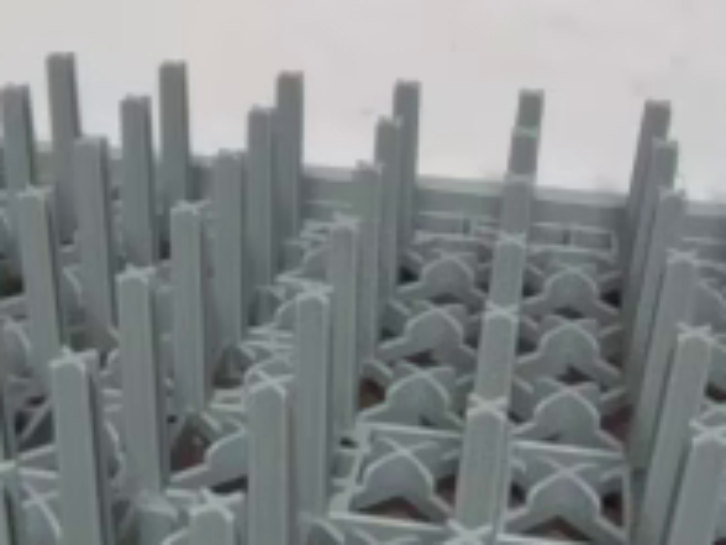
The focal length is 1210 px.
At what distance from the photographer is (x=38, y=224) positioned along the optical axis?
18.87 inches

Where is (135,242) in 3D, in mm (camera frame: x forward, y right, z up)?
(527, -100, 12)

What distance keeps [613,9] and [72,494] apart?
36.3 centimetres

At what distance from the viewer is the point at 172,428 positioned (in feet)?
1.356

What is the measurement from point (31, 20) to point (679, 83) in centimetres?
31.7

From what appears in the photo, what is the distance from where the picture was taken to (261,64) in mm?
606

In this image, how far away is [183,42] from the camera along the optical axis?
60.8 cm

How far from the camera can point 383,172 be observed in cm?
54.5

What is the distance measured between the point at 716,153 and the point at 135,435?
33.8cm

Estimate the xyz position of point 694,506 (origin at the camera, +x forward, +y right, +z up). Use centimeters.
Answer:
(28.8, 7.9, -5.6)

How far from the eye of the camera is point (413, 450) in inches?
15.99

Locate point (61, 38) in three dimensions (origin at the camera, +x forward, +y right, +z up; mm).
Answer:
(617, -153, 115)

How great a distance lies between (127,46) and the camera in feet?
2.013

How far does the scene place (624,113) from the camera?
1.925ft

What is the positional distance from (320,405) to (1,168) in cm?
29.0

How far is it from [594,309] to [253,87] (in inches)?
8.20

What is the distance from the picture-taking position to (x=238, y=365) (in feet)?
1.543

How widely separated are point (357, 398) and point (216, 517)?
21.2 centimetres
